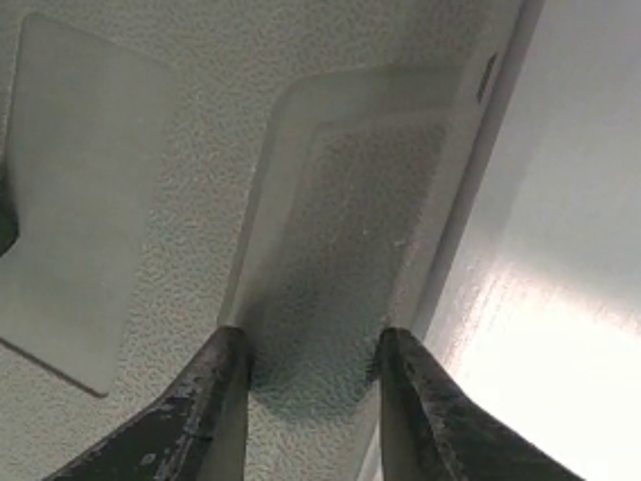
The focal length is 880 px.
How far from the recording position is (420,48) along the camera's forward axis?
121 mm

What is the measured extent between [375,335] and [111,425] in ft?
0.186

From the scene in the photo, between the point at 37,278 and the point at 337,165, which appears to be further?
the point at 37,278

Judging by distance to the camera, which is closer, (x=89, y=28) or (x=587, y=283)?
(x=89, y=28)

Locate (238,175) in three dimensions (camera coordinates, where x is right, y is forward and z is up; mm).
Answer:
(-13, 136, 10)

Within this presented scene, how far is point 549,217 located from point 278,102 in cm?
6.4

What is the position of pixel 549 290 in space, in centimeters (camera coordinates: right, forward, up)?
(4.5, 17.1, -1.0)

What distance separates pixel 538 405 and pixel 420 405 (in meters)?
0.081

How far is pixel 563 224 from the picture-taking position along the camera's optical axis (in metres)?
0.167

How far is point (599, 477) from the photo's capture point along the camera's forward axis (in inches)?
6.98

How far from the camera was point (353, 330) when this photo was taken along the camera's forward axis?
13.8cm

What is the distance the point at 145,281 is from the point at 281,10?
0.171 feet

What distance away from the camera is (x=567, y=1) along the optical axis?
155 millimetres

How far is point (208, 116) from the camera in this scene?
0.446 ft

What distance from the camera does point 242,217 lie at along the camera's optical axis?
13.8 cm

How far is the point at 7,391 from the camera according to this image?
171mm

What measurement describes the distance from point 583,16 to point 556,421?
0.079m

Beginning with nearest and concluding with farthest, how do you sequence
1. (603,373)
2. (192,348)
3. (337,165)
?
1. (337,165)
2. (192,348)
3. (603,373)

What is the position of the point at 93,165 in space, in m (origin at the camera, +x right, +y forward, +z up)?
(-0.038, 0.148, 0.012)

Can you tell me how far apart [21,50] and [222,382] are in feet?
0.232

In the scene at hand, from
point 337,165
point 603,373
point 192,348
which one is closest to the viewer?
point 337,165

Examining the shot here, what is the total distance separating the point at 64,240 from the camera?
15.5 cm
